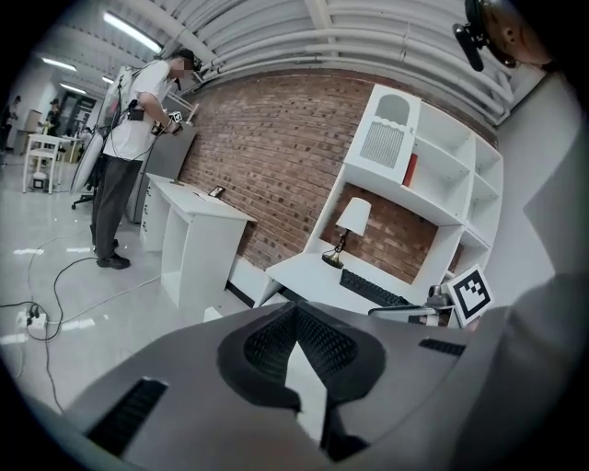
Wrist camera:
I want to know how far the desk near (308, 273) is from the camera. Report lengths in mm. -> 484
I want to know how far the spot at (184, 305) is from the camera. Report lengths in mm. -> 780
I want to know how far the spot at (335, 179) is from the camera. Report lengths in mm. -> 944
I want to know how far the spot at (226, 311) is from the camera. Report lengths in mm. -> 994
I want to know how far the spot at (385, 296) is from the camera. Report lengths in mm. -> 471
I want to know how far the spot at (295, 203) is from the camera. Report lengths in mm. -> 1045
